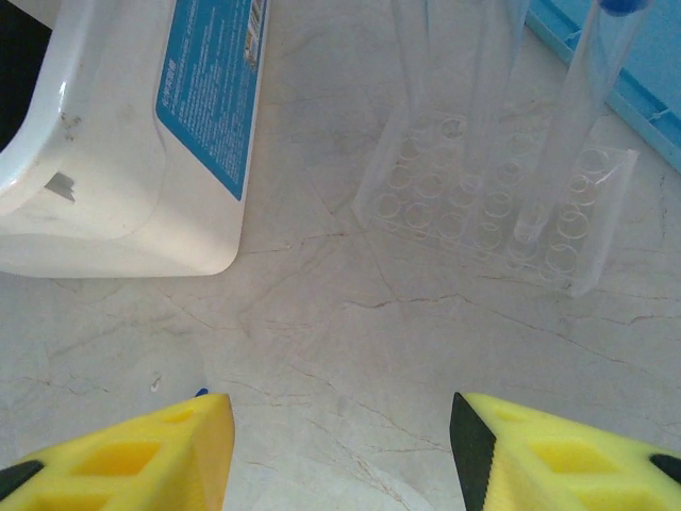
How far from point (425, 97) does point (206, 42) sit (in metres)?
0.147

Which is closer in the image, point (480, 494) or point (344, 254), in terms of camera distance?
point (480, 494)

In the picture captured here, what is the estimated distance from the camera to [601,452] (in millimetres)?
65

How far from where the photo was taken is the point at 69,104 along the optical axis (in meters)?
0.126

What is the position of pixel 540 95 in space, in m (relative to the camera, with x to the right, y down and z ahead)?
(0.134, -0.106, 0.271)

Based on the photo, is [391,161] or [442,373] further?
[391,161]

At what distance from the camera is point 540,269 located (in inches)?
9.41

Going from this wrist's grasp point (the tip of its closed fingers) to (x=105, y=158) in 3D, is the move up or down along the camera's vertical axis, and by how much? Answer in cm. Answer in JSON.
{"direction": "up", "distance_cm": 7.3}

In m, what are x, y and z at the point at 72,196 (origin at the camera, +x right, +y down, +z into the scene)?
(-0.095, -0.022, 0.150)

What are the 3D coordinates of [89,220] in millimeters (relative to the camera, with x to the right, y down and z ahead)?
(-99, -15, 168)

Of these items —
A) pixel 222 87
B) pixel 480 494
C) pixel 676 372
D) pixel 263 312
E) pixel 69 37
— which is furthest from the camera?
pixel 263 312

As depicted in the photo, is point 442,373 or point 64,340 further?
point 64,340

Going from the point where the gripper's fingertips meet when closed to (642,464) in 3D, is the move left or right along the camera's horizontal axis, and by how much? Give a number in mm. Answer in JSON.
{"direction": "right", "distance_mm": 43}

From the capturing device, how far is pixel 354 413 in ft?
0.792

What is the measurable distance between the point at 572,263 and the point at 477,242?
2.10 inches

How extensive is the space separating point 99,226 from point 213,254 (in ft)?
0.289

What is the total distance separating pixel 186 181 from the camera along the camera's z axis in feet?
0.709

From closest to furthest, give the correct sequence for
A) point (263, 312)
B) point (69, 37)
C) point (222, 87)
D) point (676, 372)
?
point (69, 37)
point (676, 372)
point (222, 87)
point (263, 312)

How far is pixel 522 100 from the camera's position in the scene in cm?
27.3

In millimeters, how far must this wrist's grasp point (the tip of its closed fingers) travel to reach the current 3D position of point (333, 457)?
165

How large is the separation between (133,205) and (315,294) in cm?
12.5

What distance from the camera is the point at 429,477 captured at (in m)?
0.223

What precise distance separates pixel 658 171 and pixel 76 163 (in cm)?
29.4

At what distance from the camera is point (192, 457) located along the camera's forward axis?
0.069 meters

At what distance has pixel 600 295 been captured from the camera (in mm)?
228

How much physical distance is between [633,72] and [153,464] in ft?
1.051

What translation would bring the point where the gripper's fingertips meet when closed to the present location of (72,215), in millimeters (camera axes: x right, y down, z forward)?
(-103, -51, 67)
